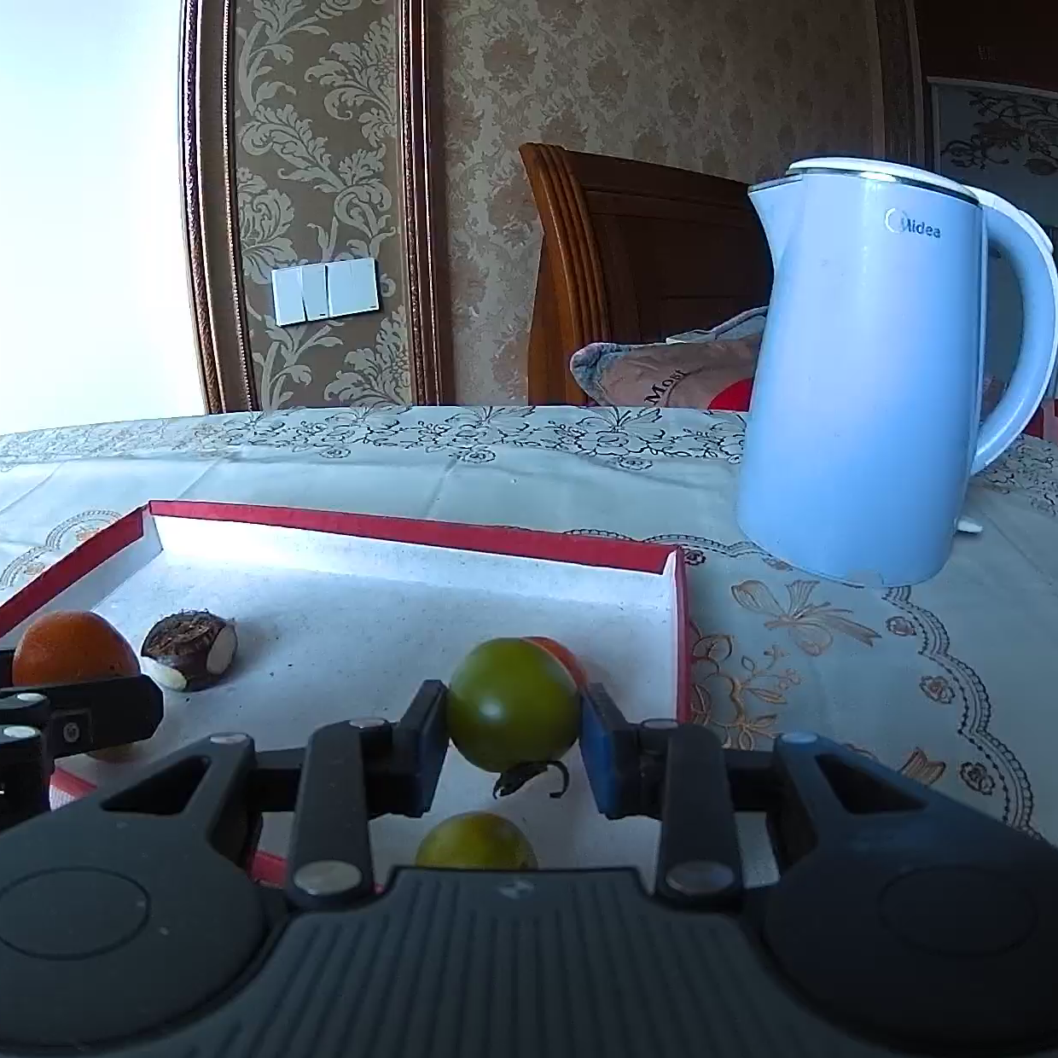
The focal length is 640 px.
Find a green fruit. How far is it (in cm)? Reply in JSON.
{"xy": [512, 699], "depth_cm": 12.6}
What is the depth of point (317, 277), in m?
0.899
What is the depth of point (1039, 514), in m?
0.388
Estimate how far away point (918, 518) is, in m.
0.307
